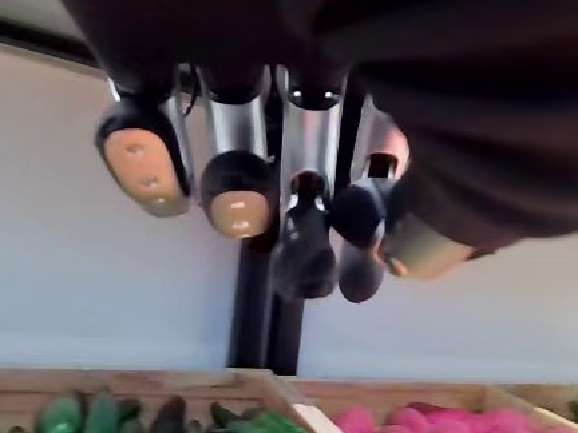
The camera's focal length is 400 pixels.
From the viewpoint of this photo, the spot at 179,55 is 79 millimeters away.
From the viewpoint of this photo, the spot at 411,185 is 90 millimeters away.
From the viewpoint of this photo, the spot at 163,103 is 100 millimeters away.
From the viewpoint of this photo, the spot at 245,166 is 125 millimeters away.
